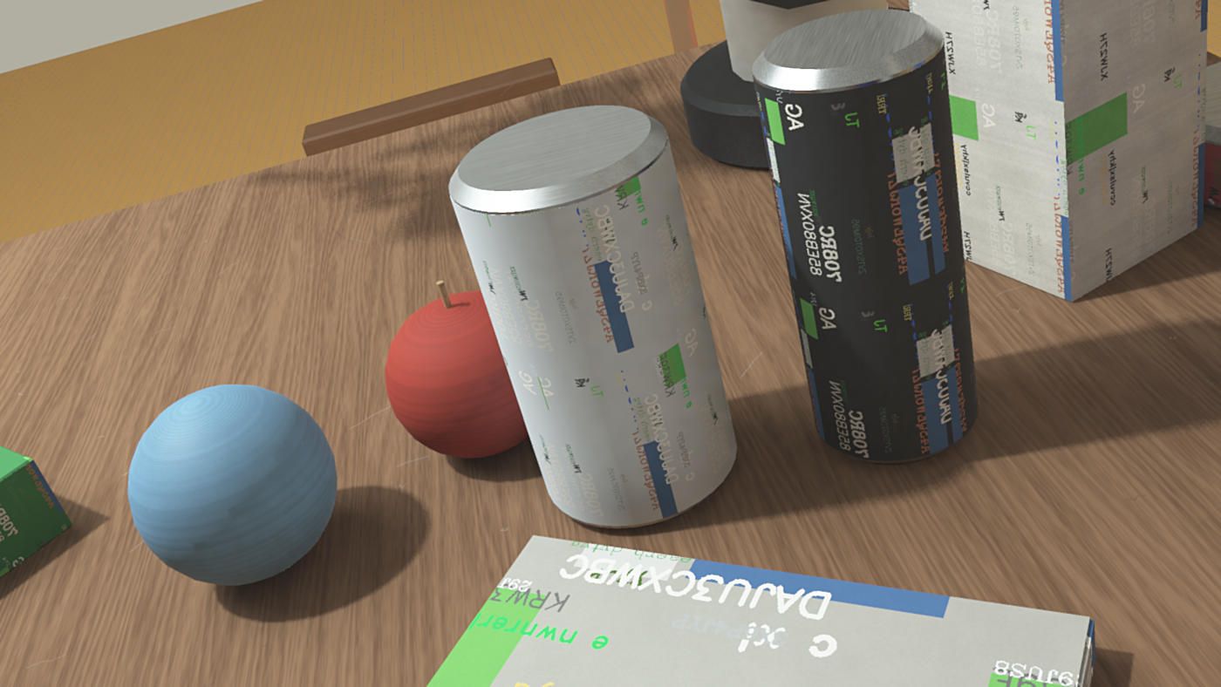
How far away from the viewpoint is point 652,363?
0.354 metres

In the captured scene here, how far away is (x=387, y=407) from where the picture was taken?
488mm

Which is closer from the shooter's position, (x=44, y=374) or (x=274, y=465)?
(x=274, y=465)

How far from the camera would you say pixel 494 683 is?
0.324 metres

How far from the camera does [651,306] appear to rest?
34.6cm

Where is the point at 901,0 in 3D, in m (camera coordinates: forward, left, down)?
(0.768, -0.186, -0.220)

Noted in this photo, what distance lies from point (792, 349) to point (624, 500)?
0.368ft

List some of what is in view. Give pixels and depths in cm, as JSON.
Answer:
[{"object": "can", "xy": [871, 230], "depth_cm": 33.6}]

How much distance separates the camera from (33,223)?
116.15 inches

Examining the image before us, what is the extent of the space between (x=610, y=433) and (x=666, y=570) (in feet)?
0.146

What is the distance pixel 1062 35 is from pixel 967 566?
17.5cm

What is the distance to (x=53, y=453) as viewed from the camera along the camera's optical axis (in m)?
0.520

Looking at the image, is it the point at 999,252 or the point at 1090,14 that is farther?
the point at 999,252

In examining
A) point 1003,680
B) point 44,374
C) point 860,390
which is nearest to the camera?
point 1003,680

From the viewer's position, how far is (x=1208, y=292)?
16.66 inches

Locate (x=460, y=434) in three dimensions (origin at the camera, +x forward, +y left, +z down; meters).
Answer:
(0.414, 0.052, 0.031)

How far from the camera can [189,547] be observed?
374mm

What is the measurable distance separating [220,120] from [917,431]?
3.254 meters
